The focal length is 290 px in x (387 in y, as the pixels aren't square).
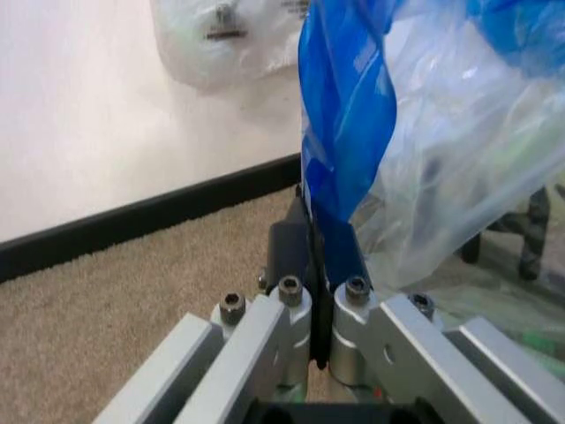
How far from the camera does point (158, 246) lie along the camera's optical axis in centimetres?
46.3

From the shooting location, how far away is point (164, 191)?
0.430 meters

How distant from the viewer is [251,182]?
51.8 cm

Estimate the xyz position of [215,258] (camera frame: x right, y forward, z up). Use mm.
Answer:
(-102, 454, -52)

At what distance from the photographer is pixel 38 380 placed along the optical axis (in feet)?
1.116

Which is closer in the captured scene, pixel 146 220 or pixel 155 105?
pixel 155 105

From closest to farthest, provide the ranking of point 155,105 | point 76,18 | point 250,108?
point 76,18 → point 155,105 → point 250,108

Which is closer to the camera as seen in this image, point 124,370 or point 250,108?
point 124,370

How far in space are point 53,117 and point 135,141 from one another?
82 mm

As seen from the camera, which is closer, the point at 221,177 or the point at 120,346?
the point at 120,346

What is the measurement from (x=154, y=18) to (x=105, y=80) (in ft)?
0.243

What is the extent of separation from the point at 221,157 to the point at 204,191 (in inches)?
2.29

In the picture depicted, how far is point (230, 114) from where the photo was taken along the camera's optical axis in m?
0.428

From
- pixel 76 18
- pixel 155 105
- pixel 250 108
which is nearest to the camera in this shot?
pixel 76 18

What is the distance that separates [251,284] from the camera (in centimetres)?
42.5

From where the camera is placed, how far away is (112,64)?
0.999ft

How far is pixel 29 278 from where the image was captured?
41.7 centimetres

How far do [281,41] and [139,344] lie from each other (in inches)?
13.45

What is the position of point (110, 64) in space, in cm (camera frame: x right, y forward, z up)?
(-18.1, 30.4, 12.1)

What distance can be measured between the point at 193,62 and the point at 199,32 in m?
0.023

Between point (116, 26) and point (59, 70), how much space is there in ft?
0.217

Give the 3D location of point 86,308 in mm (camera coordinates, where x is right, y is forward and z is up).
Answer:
(-269, 395, -98)

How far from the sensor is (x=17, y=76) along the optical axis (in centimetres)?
27.9
